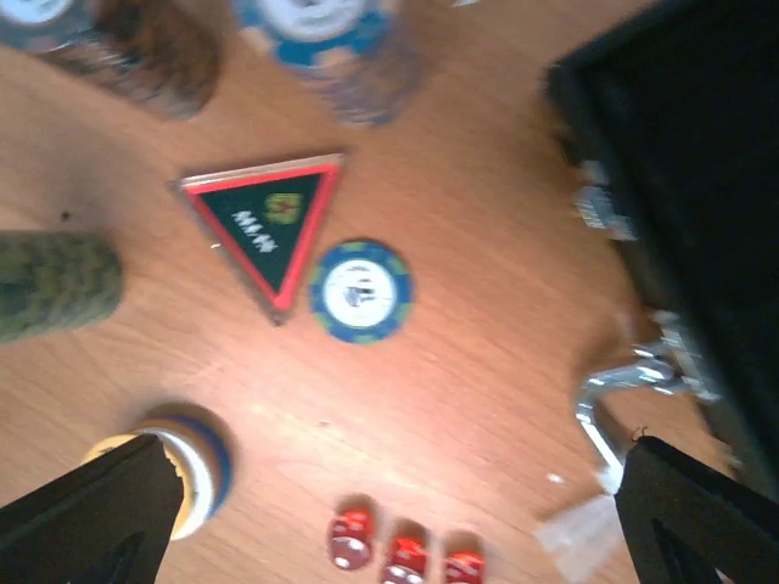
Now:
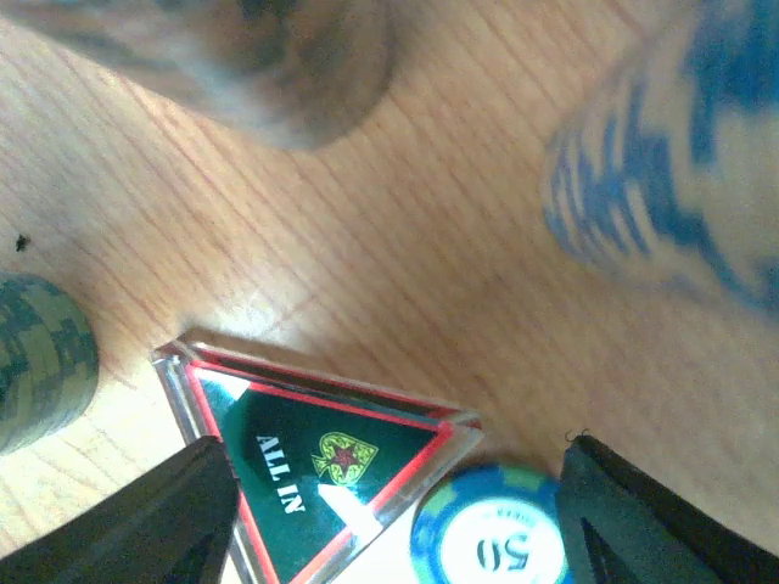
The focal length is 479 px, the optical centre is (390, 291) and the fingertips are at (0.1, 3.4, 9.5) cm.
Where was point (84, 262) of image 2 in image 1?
[101, 214]
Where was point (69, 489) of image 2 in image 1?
[129, 350]
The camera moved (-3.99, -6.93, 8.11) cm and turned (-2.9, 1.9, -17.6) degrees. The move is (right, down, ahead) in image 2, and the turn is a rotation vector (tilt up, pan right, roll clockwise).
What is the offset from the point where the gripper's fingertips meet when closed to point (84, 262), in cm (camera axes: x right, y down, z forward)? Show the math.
In image 1: (101, 214)
Lens distortion: small
Corrected for the turn = (101, 214) rotated by (2.9, -1.9, 17.6) degrees = (117, 98)
Shift in y = 98 - 262 = -164 px
Pixels from centre = 98 - 291 = -193 px
Depth = (focal length * move down - pixels from centre * move ahead) / shift = (479 * (-6.93) - (-193) * 8.11) / (-164) = (-3319.47 - (-1565.23)) / (-164) = -1754.24 / (-164) = 10.7 cm
Right of the camera = (x - centre x) * depth / focal length = (84 - 390) * 10.7 / 479 = -6.8 cm
Down from the camera = (y - centre y) * depth / focal length = (262 - 291) * 10.7 / 479 = -0.6 cm
Offset = (right, down, depth) - fingertips = (-6.8, -0.6, 10.7) - (0.1, 3.4, 9.5) = (-6.9, -4.0, 1.2) cm
Between the fingers? no
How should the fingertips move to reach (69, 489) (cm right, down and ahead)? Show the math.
In image 1: (129, 350)
Lens distortion: small
Corrected for the turn = (129, 350) rotated by (2.9, -1.9, 17.6) degrees = (106, 241)
Shift in y = 241 - 489 = -248 px
Pixels from centre = 241 - 291 = -50 px
Depth = (focal length * move down - pixels from centre * move ahead) / shift = (479 * (-6.93) - (-50) * 8.11) / (-248) = (-3319.47 - (-405.5)) / (-248) = -2913.97 / (-248) = 11.7 cm
Right of the camera ≈ -8.0 cm
Down from the camera ≈ 4.9 cm
Offset = (right, down, depth) - fingertips = (-8.0, 4.9, 11.7) - (0.1, 3.4, 9.5) = (-8.1, 1.5, 2.2) cm
Between the fingers? no
